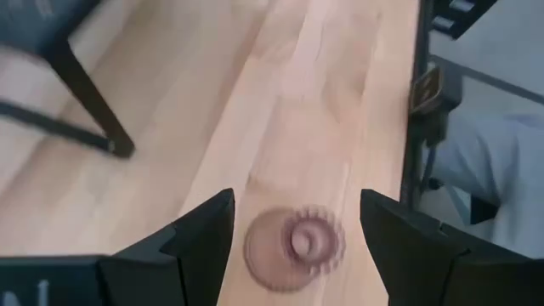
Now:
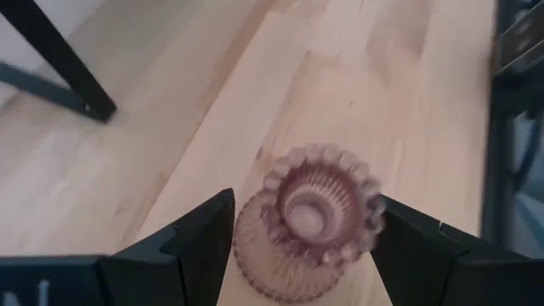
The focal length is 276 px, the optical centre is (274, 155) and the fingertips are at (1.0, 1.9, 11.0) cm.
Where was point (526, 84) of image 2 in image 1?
[427, 123]
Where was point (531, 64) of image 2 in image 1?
[430, 109]
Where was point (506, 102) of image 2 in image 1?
[416, 133]
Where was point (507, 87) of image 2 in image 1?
[416, 122]
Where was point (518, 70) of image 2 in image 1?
[423, 112]
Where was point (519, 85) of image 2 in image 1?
[423, 121]
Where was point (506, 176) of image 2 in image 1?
[415, 184]
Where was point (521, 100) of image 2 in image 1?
[423, 134]
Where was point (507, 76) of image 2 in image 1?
[417, 114]
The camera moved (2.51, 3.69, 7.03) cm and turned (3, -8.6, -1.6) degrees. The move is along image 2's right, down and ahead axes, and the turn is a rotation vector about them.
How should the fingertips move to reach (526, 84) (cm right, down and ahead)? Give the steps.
Match in image 1: (427, 123)
Lens distortion: small
Without the rotation = (427, 123) rotated by (-3, 8.6, 1.6) degrees = (486, 140)
Parallax in y = 140 − 84 = 56 px
Pixels from centre = 140 − 155 = -15 px
Depth = (focal length × move down − pixels from centre × move ahead) ÷ parallax = (276 × 3.69 − (-15) × 7.03) ÷ 56 = (1018.44 − (-105.45)) ÷ 56 = 1123.89 ÷ 56 = 20.1 cm
Right of the camera ≈ 18.6 cm
Down from the camera ≈ -5.2 cm
Offset = (right, down, depth) − fingertips = (18.6, -5.2, 20.1) − (1.0, 1.9, 11.0) = (17.6, -7.1, 9.1) cm
Is that point where the fingertips would close? no
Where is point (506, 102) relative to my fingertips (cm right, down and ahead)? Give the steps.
Match in image 1: (416, 133)
Lens distortion: small
Without the rotation = (416, 133) rotated by (-3, 8.6, 1.6) degrees = (473, 151)
Parallax in y = 151 − 102 = 49 px
Pixels from centre = 151 − 155 = -4 px
Depth = (focal length × move down − pixels from centre × move ahead) ÷ parallax = (276 × 3.69 − (-4) × 7.03) ÷ 49 = (1018.44 − (-28.12)) ÷ 49 = 1046.56 ÷ 49 = 21.4 cm
Right of the camera ≈ 18.2 cm
Down from the camera ≈ -4.2 cm
Offset = (right, down, depth) − fingertips = (18.2, -4.2, 21.4) − (1.0, 1.9, 11.0) = (17.2, -6.1, 10.4) cm
Is that point where the fingertips would close? no
